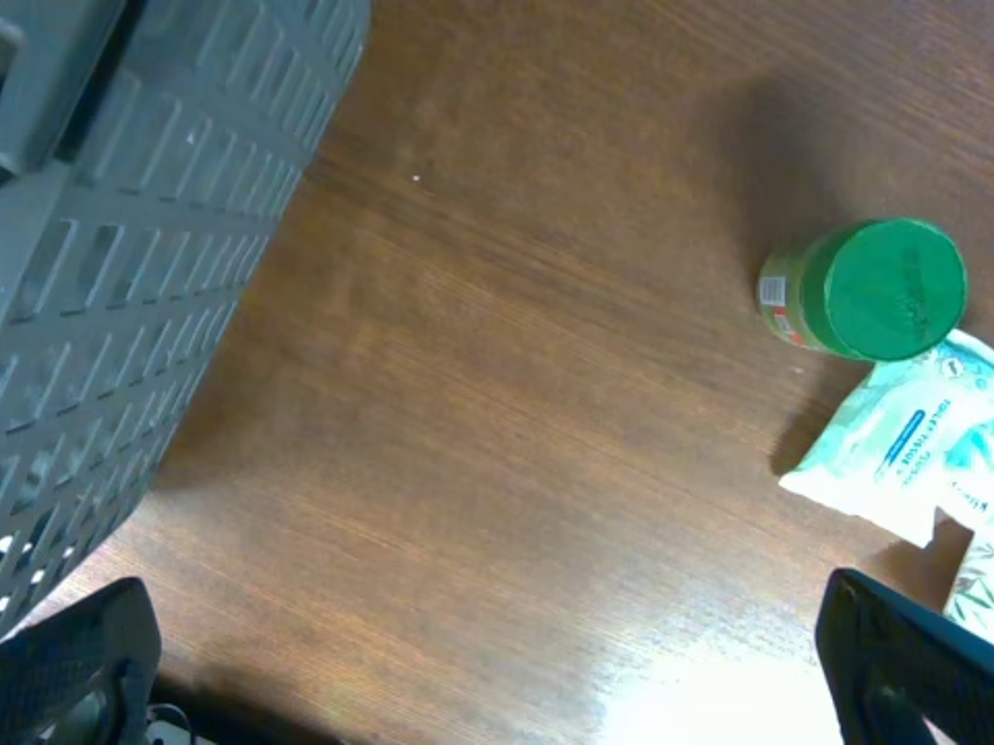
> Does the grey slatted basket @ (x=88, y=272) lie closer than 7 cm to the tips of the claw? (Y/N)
N
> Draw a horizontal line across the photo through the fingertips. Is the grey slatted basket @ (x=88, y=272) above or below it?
above
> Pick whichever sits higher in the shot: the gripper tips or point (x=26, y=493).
point (x=26, y=493)
